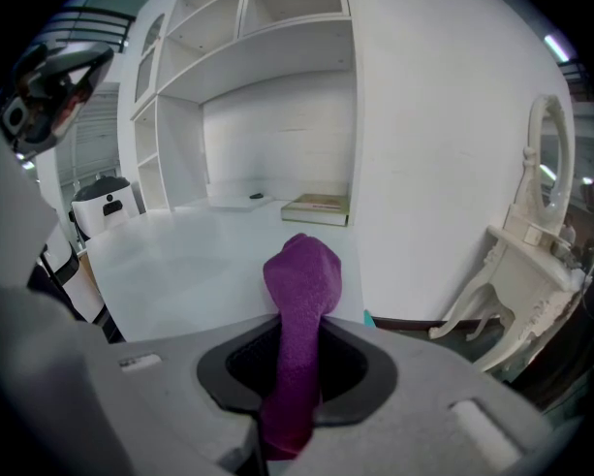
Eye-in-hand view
[request] What is the distance between the camera and the cloth @ (301, 279) (mm)? No need to be exact.
[reply] The depth at the cloth @ (301, 279) is 100 millimetres.
[request] Please determine how far apart point (264, 211) and the cloth @ (301, 279) are. Use mm. No need to be exact.
[reply] The actual distance between point (264, 211) and the cloth @ (301, 279) is close to 365 millimetres.
[request] Could you estimate how far point (351, 331) is from the camera (mm)? No need to be exact.
[reply] The camera is separated from point (351, 331) by 73 millimetres.
